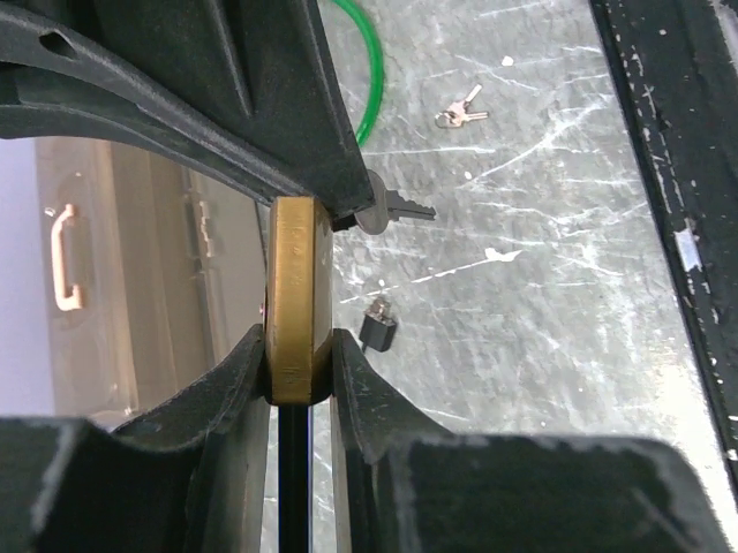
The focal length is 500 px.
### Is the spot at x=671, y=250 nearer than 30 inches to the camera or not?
Yes.

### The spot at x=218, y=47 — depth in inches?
4.8

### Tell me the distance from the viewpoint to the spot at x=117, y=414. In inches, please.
18.6

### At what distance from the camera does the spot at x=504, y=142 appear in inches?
18.3

